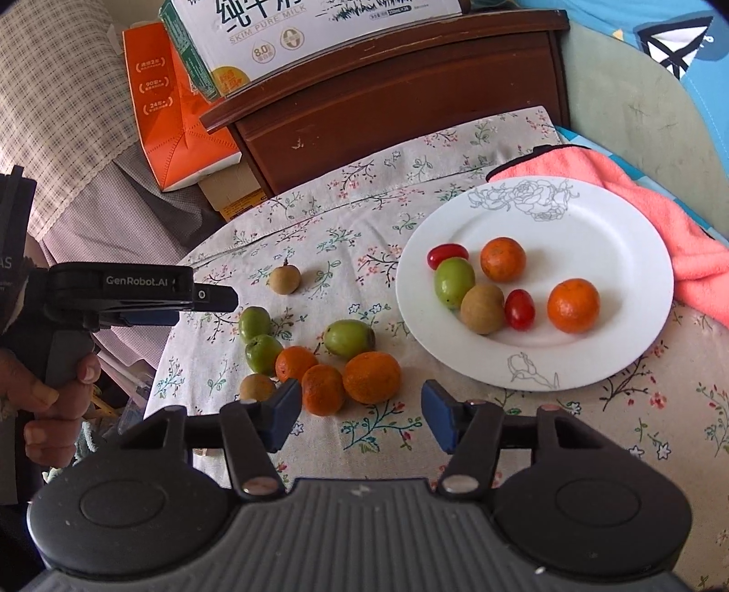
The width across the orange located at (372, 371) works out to 3.3 centimeters.
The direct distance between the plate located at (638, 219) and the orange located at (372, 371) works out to 22.4 centimeters.
